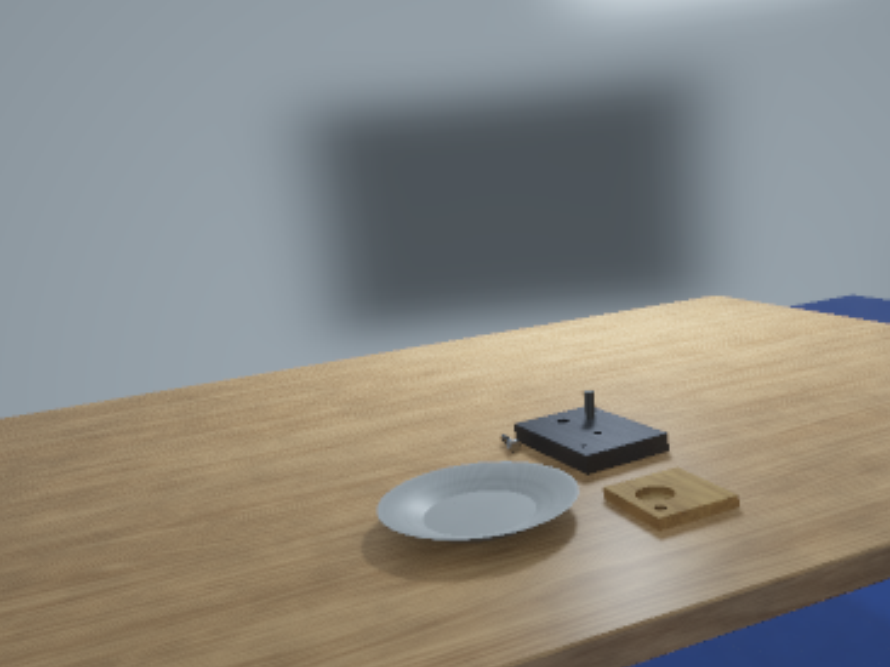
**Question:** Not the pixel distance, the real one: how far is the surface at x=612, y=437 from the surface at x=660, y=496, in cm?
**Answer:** ~12.5 cm.

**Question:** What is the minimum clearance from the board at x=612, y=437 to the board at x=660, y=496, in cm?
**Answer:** ~5.9 cm.

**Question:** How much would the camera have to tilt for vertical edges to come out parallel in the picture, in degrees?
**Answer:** ~10°.

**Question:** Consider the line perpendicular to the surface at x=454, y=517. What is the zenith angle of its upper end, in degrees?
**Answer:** ~0°.

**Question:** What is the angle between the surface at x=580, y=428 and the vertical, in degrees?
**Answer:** ~88°.

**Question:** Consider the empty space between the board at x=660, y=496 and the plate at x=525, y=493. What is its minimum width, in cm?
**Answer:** ~2.4 cm.

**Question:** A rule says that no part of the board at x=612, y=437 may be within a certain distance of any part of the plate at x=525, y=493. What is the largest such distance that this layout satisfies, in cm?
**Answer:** ~3.9 cm.

